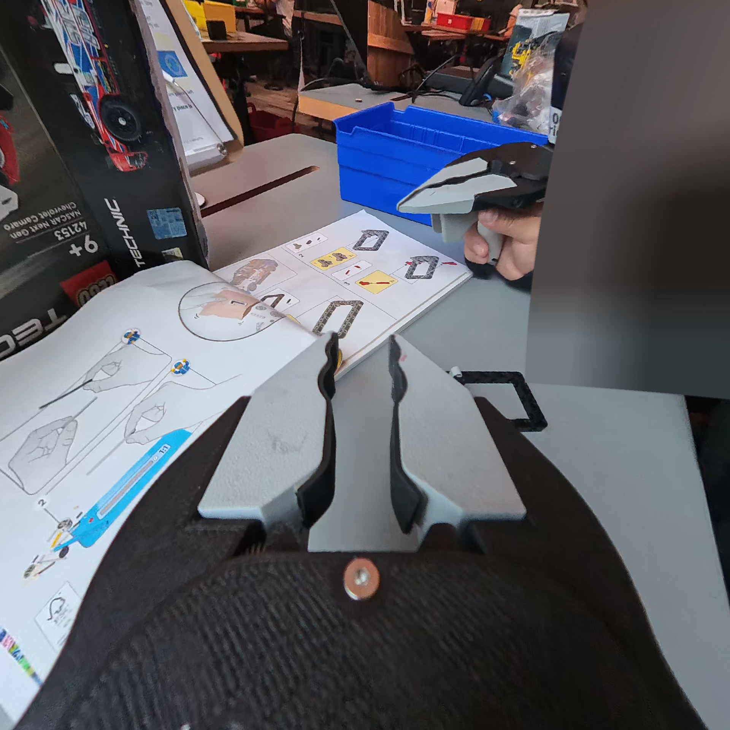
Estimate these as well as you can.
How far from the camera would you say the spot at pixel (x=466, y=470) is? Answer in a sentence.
The depth is 0.072m.
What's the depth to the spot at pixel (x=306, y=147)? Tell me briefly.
Close to 0.652m.
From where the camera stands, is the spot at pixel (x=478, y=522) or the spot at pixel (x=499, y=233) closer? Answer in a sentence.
It's the spot at pixel (x=478, y=522).
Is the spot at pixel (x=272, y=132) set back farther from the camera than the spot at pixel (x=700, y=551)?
yes
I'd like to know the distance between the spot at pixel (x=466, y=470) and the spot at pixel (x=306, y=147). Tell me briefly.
0.773m
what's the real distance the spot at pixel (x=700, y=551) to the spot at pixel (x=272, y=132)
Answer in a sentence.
The distance is about 2.774m.
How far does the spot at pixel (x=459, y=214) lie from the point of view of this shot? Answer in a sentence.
The spot at pixel (x=459, y=214) sits about 0.291m away.
